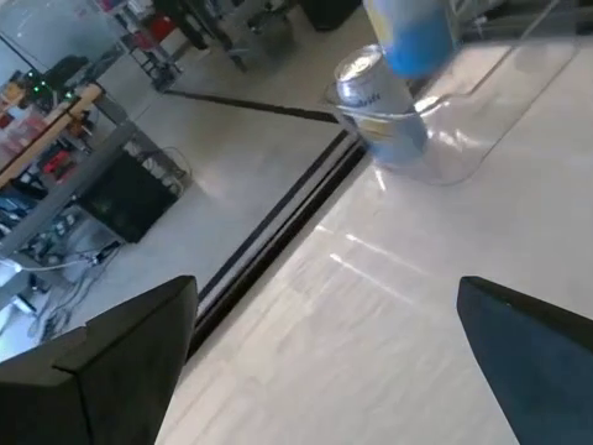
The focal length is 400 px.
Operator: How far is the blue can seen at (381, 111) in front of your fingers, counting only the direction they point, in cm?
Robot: About 33.0 centimeters
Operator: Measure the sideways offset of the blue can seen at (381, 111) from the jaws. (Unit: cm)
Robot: Right 7.5 centimeters
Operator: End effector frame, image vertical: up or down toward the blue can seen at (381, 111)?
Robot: Up
